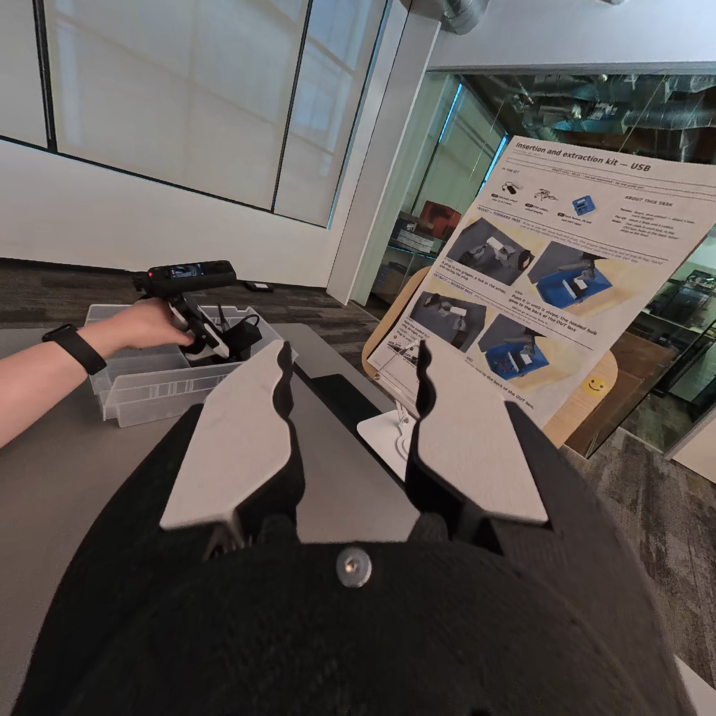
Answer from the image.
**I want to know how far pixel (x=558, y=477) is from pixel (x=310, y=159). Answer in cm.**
Roughly 356.1cm.

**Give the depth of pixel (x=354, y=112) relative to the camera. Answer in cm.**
Roughly 301.5cm.

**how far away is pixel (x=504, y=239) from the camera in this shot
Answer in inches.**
Roughly 18.2in.

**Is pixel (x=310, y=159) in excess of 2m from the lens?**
Yes.

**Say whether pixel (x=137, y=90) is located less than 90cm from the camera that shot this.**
No.

